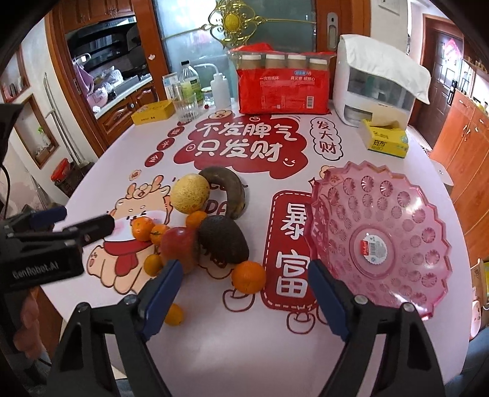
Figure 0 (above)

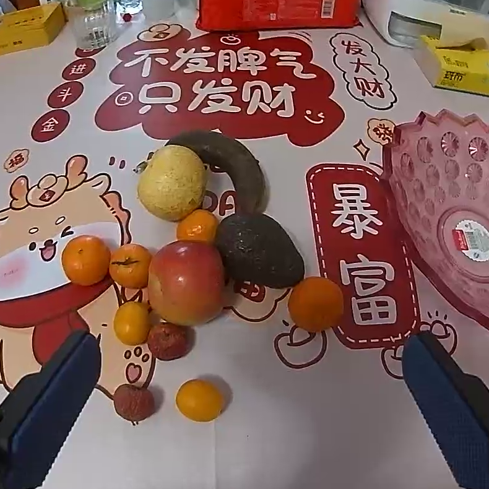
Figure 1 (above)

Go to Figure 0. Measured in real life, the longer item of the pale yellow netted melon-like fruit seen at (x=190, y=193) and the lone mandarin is the pale yellow netted melon-like fruit.
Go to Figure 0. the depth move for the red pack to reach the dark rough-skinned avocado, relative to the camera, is closer
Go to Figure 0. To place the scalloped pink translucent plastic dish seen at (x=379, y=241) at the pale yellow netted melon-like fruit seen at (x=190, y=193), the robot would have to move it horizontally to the left in the image.
